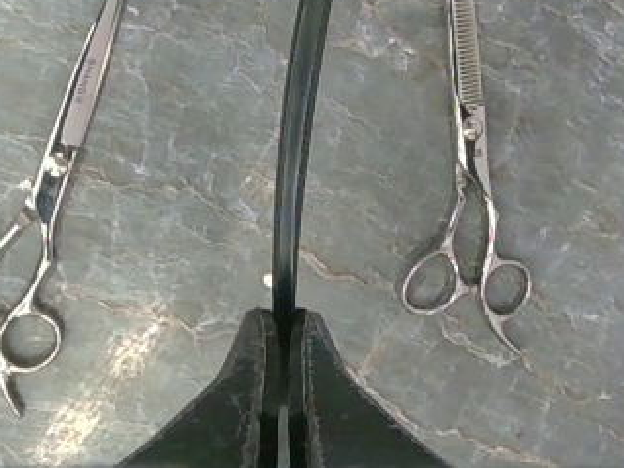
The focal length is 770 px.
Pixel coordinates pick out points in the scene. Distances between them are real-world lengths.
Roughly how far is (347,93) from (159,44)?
71mm

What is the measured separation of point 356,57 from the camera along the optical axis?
0.937ft

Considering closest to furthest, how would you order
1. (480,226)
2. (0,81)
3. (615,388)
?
(0,81)
(480,226)
(615,388)

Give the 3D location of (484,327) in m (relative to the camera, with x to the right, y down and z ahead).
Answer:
(0.071, 0.039, 0.320)

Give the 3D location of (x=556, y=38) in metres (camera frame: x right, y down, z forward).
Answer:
(0.095, -0.076, 0.297)

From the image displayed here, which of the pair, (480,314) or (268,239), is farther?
(480,314)

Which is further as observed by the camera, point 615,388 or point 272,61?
point 615,388

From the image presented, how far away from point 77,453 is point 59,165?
115mm

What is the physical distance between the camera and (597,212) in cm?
31.7

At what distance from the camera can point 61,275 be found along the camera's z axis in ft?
0.934

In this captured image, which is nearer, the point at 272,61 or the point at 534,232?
the point at 272,61

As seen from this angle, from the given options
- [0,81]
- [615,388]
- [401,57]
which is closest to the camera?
[0,81]

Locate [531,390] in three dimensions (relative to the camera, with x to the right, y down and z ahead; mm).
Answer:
(94, 67, 331)

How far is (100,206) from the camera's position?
0.923ft

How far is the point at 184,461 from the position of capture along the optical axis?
8.1cm

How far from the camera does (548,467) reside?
342 millimetres

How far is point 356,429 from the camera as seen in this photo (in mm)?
91

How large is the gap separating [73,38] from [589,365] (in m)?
0.249

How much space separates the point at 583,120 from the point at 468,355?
107mm

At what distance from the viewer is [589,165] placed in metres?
0.312

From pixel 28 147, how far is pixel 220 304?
9.2cm

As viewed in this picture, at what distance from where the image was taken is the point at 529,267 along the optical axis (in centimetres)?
31.8

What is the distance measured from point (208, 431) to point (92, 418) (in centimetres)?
22.8
